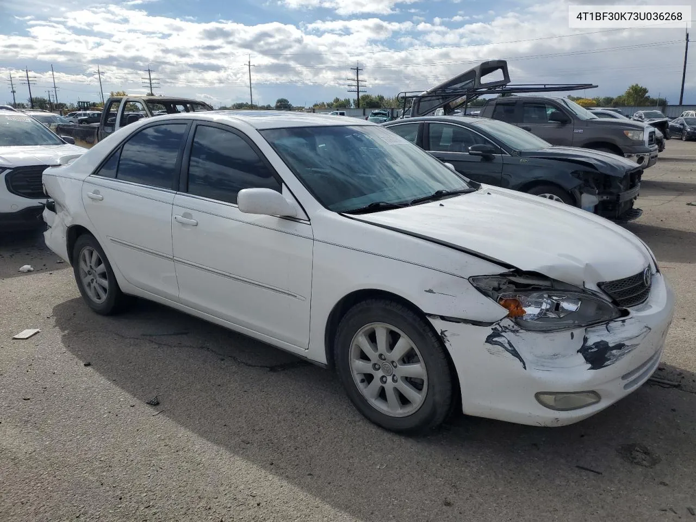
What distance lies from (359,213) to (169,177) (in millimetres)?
1606

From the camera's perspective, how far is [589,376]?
2.59 metres

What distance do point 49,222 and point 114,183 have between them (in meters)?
1.17

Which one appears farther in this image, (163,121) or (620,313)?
(163,121)

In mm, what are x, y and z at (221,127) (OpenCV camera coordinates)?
(-856, -900, 3893)

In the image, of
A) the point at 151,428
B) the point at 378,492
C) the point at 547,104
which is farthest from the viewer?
the point at 547,104

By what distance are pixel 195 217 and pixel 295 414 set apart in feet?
4.72

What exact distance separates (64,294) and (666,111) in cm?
6605

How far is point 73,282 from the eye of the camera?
6.00 m

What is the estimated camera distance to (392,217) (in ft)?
10.5

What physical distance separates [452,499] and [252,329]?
1.65 metres

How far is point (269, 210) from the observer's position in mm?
3252

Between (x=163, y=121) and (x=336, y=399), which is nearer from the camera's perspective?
(x=336, y=399)

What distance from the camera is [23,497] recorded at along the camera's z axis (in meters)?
2.66

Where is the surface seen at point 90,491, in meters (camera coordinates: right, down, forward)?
(-1.20, 1.07, 2.69)

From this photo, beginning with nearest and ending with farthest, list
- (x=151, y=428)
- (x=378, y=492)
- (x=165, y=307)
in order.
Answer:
(x=378, y=492), (x=151, y=428), (x=165, y=307)

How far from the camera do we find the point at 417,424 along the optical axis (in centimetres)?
297

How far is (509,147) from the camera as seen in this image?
7.72 meters

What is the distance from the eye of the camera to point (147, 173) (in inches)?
168

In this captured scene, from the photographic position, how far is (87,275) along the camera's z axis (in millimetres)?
4938

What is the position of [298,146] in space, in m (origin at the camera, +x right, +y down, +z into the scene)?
(-0.32, -0.73, 3.69)

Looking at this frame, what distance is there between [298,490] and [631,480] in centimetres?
155
